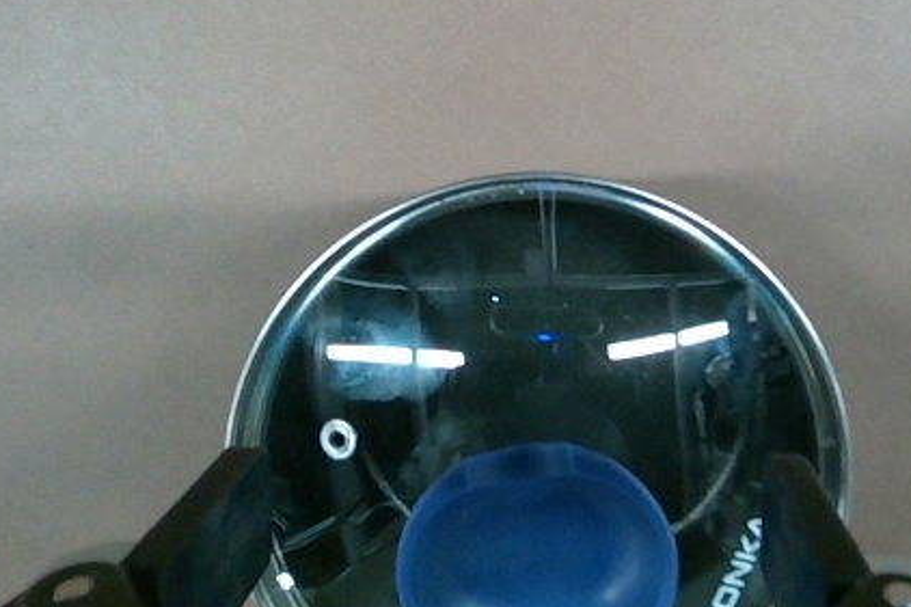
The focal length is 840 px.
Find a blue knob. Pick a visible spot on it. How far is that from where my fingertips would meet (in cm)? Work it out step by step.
Where the fingertips would meet: at (517, 503), depth ≈ 16.4 cm
Blue knob: at (538, 558), depth ≈ 18.0 cm
Ahead = object depth - fingertip depth = 18.0 - 16.4 = 1.6 cm
Right of the fingertips ≈ 0.3 cm
Down from the fingertips ≈ 1.8 cm
Straight-line distance = √(ahead² + right² + down²) = √(1.6² + 0.3² + 1.8²) = 2.4 cm
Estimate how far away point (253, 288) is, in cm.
31.4
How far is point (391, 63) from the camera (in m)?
0.307
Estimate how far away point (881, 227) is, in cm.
30.8
